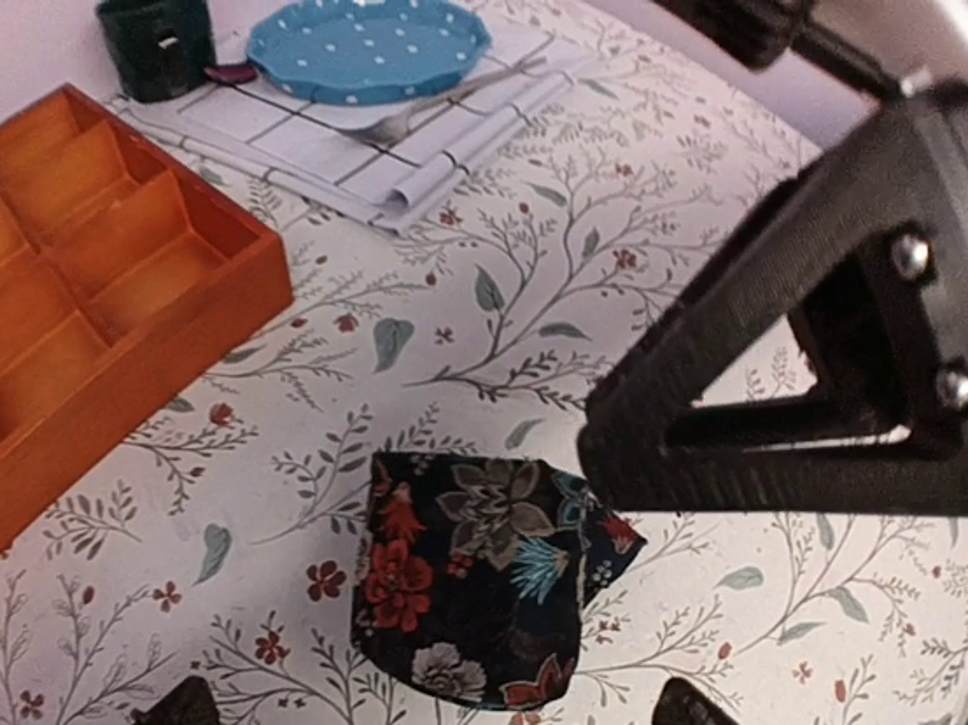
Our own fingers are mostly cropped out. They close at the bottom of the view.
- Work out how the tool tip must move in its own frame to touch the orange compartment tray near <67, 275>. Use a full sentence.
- The gripper-frame move from the fingertips to the orange compartment tray near <67, 275> is 18.1 centimetres left, 4.0 centimetres up and 19.1 centimetres forward.
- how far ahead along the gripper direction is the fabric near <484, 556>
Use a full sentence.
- The along-axis distance from the fingertips to the fabric near <484, 556> works out to 6.3 centimetres.
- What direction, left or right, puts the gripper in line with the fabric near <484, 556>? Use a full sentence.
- To grasp the fabric near <484, 556>, the jaws have to slide right.
